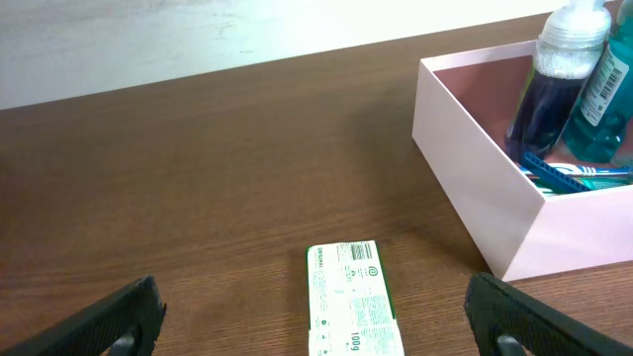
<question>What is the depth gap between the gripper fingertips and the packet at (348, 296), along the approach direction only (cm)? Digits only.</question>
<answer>9.0</answer>
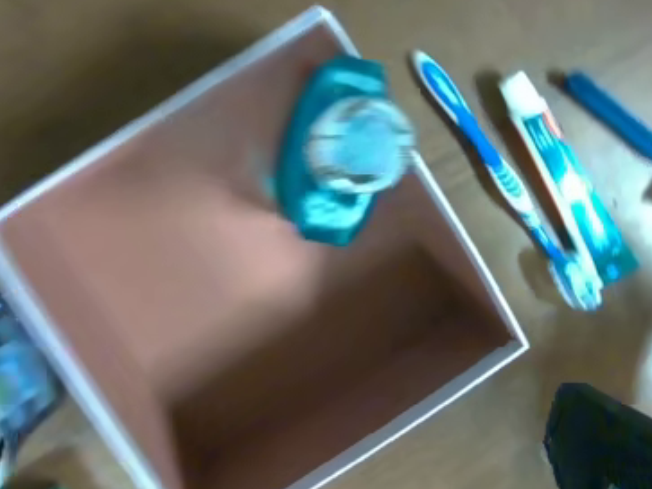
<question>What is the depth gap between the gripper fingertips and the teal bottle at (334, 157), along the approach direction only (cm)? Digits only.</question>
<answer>10.8</answer>
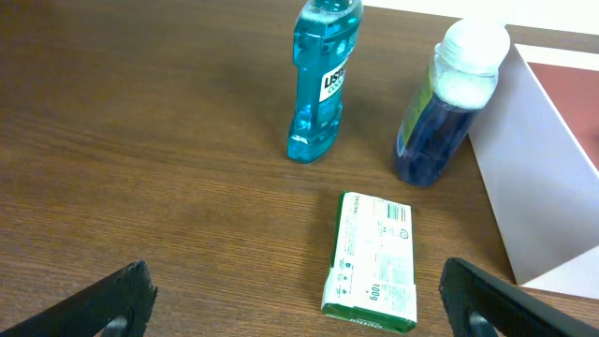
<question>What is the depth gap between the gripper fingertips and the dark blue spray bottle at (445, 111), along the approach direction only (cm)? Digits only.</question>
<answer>14.4</answer>
